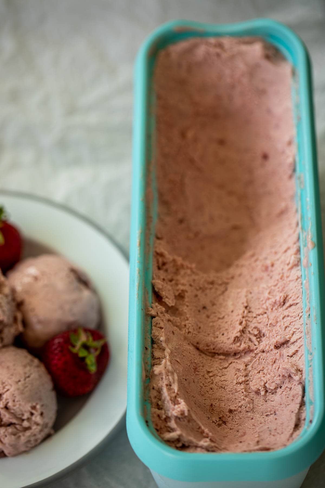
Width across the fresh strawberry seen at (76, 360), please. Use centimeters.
3.3
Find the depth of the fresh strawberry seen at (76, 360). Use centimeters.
33.3
